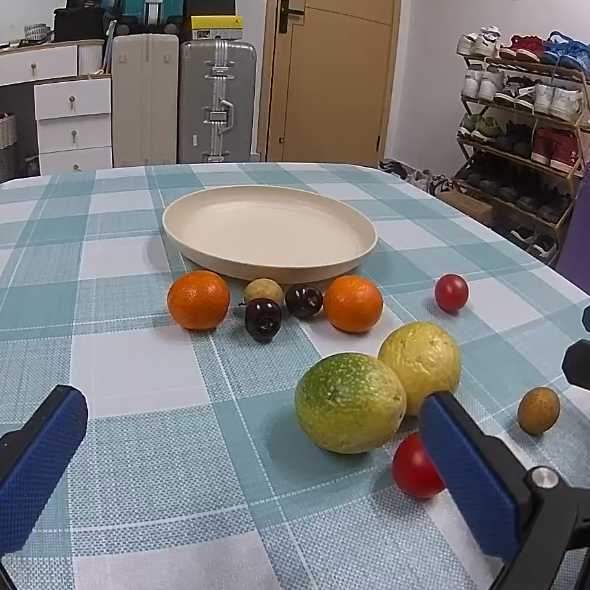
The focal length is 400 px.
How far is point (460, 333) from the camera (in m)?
0.307
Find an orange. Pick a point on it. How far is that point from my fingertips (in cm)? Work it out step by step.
Where the fingertips would meet: at (251, 378), depth ~ 13.1 cm
Orange: at (197, 299), depth ~ 27.5 cm
Ahead = object depth - fingertip depth = 27.5 - 13.1 = 14.4 cm
Right of the fingertips ~ -3.8 cm
Down from the fingertips ~ -1.8 cm
Total distance = sqrt(ahead**2 + right**2 + down**2) = sqrt(14.4**2 + (-3.8)**2 + (-1.8)**2) = 15.0 cm
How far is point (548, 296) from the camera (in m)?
0.372
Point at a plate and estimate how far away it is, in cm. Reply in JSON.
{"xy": [269, 231], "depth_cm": 45.2}
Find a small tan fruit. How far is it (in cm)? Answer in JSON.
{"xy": [262, 290], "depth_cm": 30.4}
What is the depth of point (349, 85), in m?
2.496
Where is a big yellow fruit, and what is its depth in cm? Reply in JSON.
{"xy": [420, 357], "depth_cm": 20.5}
